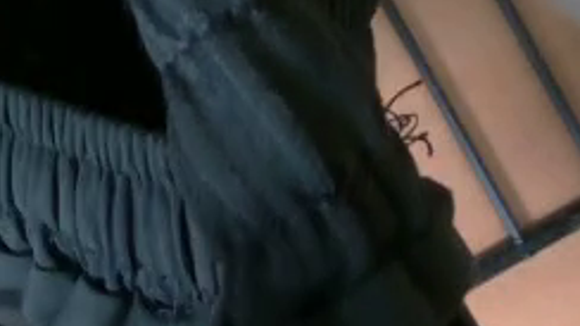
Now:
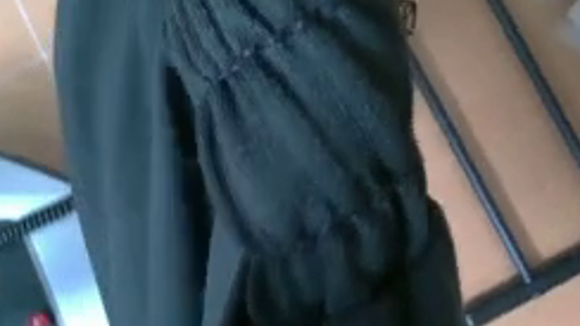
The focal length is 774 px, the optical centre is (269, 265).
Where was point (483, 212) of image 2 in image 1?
[475, 176]
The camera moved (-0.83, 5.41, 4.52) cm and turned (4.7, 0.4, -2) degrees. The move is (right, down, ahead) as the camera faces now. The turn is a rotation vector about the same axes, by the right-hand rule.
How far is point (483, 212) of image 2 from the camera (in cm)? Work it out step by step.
Same point in image 1: (475, 176)
Lens distortion: small
Without the rotation = (475, 176) rotated by (-4.7, -0.4, 2) degrees = (470, 247)
Shift in y = 247 − 212 = 35 px
Pixels from centre = 247 − 265 = -18 px
Depth = (focal length × move down − pixels from centre × move ahead) / shift = (774 × 5.41 − (-18) × 4.52) / 35 = (4187.34 − (-81.36)) / 35 = 4268.7 / 35 = 122.0 cm
